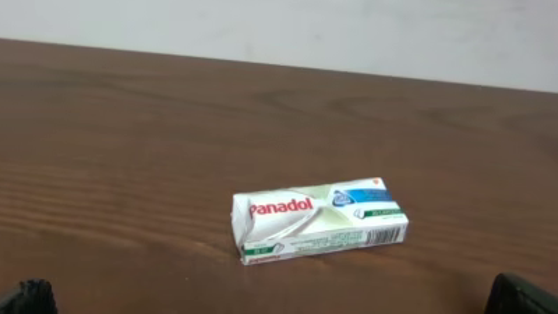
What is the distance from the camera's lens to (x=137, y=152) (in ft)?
1.36

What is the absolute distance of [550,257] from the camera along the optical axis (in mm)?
352

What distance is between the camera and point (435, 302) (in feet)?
1.00

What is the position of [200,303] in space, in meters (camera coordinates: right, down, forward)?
(-0.050, 0.092, 0.287)

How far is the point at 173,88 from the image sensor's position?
527 millimetres

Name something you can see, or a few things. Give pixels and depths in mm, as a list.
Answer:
- Panadol box [320,222]: 319 mm

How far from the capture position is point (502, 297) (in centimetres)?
9.2

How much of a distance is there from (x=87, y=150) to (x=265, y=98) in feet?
0.68

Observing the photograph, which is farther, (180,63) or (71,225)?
(180,63)

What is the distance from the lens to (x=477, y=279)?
326mm

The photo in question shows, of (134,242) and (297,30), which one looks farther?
(297,30)

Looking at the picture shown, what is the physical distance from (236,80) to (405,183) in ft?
0.83

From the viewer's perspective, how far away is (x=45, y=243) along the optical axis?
1.031 ft

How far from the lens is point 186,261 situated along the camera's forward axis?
314mm

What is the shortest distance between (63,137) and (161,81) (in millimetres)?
149

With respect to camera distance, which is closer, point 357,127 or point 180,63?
point 357,127

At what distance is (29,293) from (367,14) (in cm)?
53.9

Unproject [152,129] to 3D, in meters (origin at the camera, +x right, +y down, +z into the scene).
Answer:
(-0.127, -0.028, 0.451)
